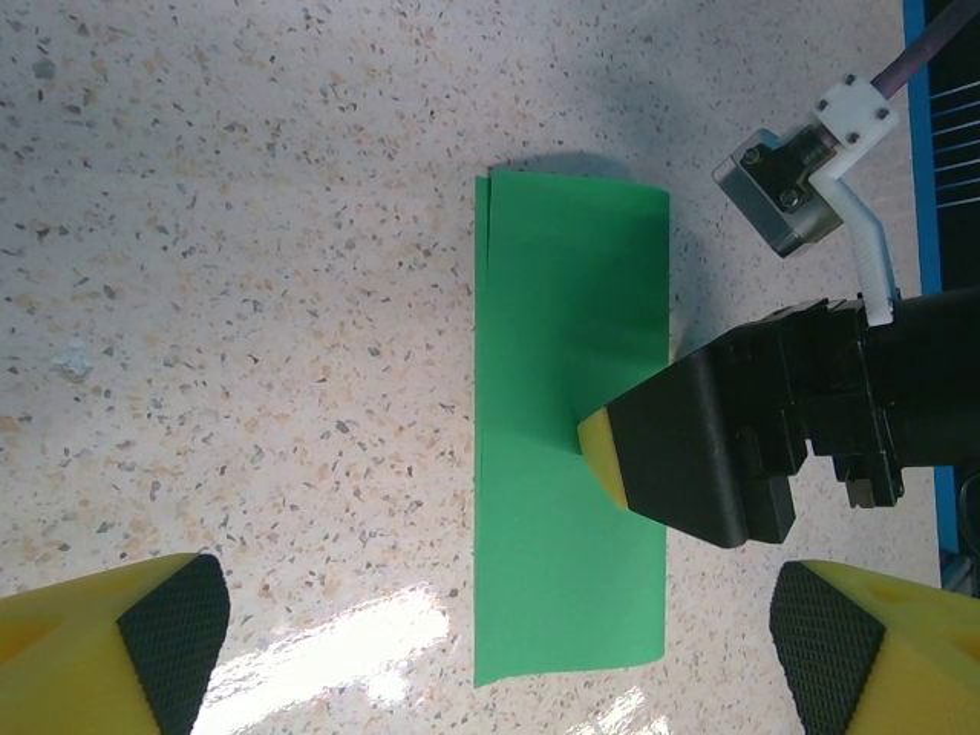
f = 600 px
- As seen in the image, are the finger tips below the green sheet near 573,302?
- Yes.
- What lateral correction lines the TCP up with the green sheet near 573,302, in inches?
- To line the gripper up with the green sheet near 573,302, it needs to move 1.2 in to the right.
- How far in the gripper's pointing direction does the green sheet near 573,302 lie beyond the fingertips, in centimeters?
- For the fingertips to be even with the green sheet near 573,302, the arm must advance 16.2 cm.
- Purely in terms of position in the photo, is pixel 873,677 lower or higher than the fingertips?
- Pixel 873,677 is lower in the photo.
